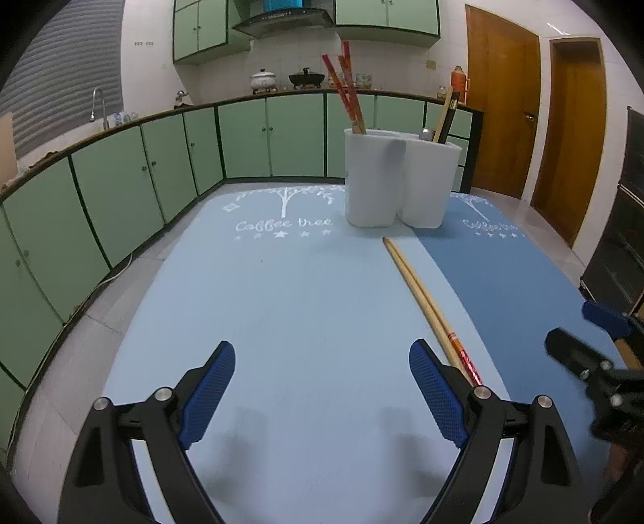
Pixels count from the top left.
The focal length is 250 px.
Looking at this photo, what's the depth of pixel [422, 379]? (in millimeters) 97 mm
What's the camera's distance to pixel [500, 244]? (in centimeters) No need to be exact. 30 cm
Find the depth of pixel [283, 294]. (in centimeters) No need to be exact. 22 cm
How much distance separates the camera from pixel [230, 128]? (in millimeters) 1725 mm
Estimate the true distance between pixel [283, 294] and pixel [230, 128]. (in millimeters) 2088 mm
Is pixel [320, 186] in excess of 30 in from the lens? no
